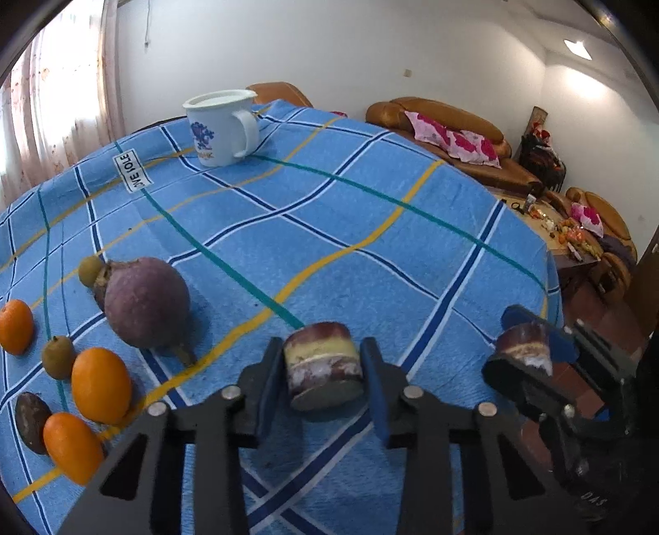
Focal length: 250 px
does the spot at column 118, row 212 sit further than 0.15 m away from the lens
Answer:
Yes.
